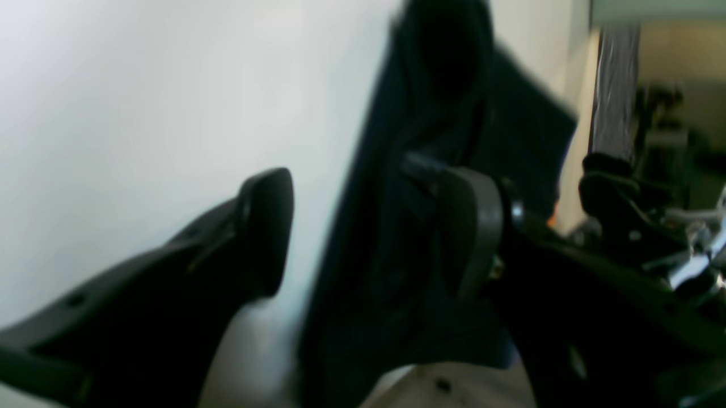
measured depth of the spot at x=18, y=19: 6 cm
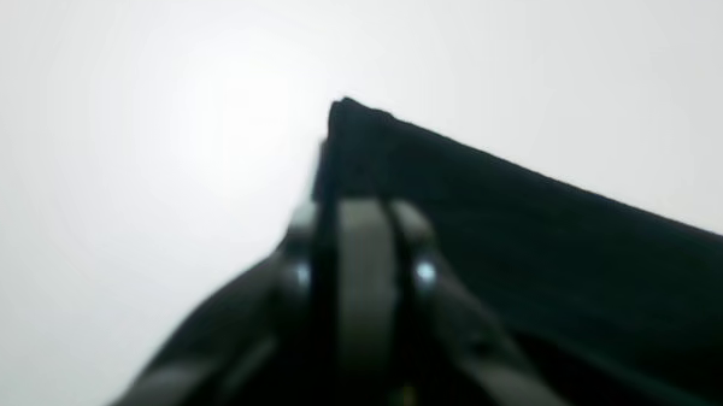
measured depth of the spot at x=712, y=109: 26 cm
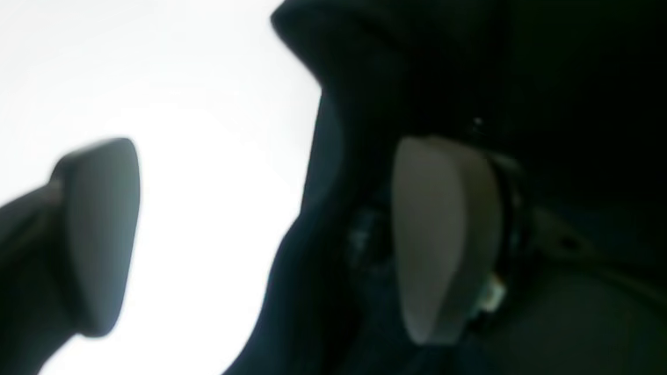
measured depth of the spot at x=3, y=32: 20 cm
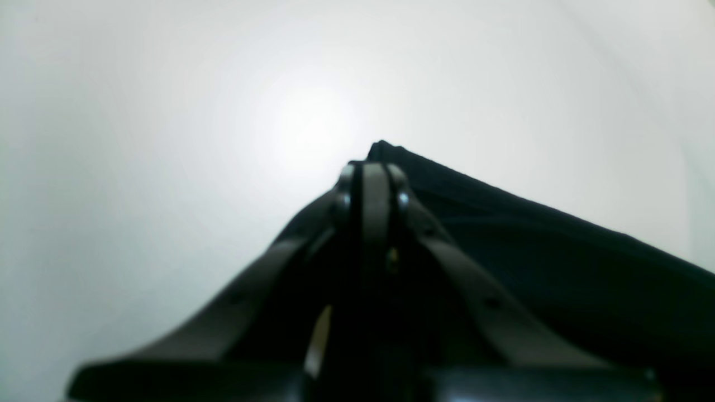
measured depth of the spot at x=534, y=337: 5 cm
